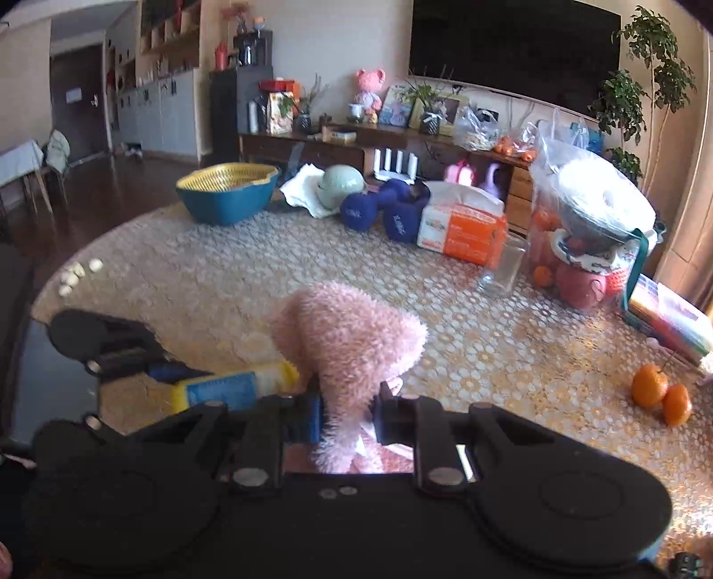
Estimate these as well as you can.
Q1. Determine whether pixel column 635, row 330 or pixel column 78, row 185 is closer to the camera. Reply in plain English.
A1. That's pixel column 635, row 330.

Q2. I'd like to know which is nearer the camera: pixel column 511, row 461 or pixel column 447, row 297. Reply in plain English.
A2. Pixel column 511, row 461, by the look of it.

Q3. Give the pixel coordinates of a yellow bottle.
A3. column 232, row 390

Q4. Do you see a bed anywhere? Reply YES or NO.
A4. NO.

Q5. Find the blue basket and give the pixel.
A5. column 224, row 196

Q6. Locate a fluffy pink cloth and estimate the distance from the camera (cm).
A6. column 348, row 343, 12.3 cm

